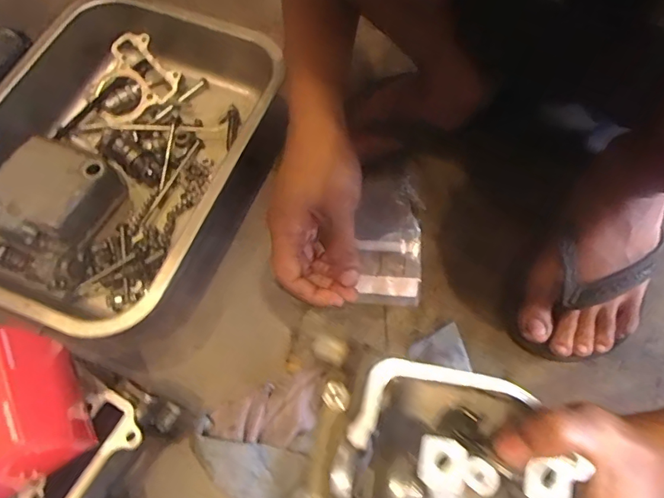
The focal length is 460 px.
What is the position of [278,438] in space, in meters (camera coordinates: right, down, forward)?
(-0.044, 0.157, 0.376)

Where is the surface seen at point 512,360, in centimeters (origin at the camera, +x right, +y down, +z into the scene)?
(16.5, 10.3, 41.6)

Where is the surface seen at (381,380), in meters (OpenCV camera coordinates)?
(0.024, 0.065, 0.224)

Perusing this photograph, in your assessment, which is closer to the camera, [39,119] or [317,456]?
[317,456]

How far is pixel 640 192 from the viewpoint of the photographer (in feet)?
1.273

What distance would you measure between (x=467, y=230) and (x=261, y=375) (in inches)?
9.76

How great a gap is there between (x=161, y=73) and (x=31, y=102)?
14.0 centimetres

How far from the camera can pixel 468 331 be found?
1.392 ft

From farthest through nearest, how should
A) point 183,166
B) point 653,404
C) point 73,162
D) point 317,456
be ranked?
point 183,166 → point 73,162 → point 653,404 → point 317,456

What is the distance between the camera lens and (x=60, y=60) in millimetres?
506

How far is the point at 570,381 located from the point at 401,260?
0.184 meters

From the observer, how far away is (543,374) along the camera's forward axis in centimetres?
41.1

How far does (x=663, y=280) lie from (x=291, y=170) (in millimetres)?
386

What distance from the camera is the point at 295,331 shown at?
0.428m

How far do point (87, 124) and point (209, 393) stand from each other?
339mm

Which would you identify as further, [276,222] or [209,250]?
[209,250]

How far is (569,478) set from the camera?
7.84 inches

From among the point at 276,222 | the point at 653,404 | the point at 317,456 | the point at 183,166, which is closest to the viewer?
the point at 317,456

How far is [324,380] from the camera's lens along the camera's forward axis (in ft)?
1.304

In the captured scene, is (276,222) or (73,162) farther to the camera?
(73,162)

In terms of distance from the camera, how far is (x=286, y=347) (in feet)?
1.427

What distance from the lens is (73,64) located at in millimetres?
524

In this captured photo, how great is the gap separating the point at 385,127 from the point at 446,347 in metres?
0.218
